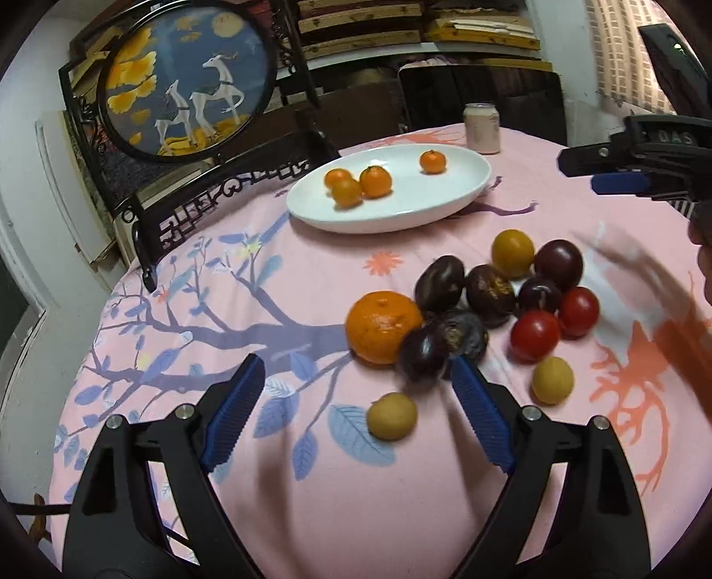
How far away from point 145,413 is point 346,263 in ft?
0.755

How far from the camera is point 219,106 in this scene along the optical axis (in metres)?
0.333

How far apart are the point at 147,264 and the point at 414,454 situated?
422 mm

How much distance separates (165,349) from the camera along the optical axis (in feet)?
0.708

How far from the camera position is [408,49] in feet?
2.912

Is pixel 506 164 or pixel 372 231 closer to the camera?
pixel 372 231

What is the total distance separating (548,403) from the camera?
109mm

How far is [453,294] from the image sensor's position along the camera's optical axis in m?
0.159

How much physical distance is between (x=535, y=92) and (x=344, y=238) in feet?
5.341

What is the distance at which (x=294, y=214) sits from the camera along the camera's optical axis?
0.280m

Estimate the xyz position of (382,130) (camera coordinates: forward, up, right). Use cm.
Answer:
(107.0, 66.8, 11.9)

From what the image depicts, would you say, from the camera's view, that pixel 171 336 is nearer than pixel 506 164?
Yes

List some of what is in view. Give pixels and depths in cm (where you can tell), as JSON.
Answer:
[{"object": "yellow-orange fruit", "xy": [513, 252], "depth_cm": 17.6}, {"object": "black stand", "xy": [187, 80], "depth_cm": 27.6}, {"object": "drink can", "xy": [482, 128], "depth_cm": 37.9}, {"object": "white plate", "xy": [459, 196]}]

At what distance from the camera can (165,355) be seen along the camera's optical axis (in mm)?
209

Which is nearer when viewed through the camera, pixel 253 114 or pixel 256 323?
pixel 256 323

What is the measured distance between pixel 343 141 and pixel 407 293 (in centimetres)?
107.6

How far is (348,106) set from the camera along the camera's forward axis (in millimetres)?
990

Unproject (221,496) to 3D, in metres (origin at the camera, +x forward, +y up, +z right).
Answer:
(0.109, -0.125, -0.079)
